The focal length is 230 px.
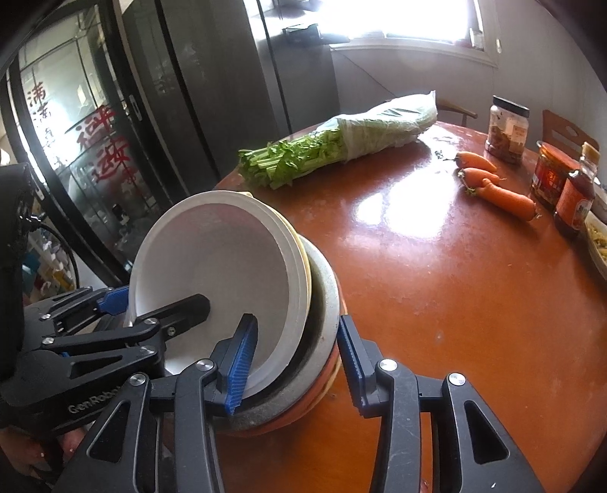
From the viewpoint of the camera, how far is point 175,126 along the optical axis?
1.025 m

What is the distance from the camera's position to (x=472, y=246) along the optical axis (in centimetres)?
20.7

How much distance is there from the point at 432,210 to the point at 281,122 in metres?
0.745

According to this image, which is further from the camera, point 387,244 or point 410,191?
point 410,191

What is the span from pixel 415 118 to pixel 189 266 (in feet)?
1.453

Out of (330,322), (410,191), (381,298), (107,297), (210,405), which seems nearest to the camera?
(210,405)

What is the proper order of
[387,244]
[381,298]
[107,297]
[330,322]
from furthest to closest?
[387,244] → [381,298] → [107,297] → [330,322]

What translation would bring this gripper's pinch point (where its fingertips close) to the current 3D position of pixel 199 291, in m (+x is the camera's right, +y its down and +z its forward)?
(-0.067, -0.016, 0.016)

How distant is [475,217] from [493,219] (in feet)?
0.100

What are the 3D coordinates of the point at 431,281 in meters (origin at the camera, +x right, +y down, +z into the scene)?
(0.122, 0.020, 0.192)

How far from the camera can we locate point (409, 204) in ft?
0.877

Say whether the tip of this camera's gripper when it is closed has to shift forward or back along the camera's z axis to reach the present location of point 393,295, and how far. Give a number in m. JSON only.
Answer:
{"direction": "forward", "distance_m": 0.062}

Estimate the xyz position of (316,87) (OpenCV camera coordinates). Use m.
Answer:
(0.085, -0.829, 0.899)

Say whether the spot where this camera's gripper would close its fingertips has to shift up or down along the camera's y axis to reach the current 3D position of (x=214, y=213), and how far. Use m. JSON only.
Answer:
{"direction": "up", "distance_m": 0.063}

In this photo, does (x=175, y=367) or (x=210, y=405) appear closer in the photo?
(x=210, y=405)

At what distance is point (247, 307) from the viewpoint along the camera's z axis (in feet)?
0.457

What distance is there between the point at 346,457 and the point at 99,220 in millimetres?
1622

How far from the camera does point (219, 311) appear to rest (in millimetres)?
143

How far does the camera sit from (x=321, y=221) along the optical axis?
0.273m

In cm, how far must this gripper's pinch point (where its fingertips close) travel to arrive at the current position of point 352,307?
7.7

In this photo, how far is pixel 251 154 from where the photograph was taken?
334mm

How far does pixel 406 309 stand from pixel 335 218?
138mm

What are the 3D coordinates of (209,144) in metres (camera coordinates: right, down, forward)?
(-0.453, -0.581, 1.014)

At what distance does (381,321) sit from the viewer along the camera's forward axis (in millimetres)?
179

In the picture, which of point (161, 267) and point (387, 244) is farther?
point (387, 244)

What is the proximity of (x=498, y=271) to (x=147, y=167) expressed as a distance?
5.624 feet

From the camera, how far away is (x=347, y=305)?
195 millimetres
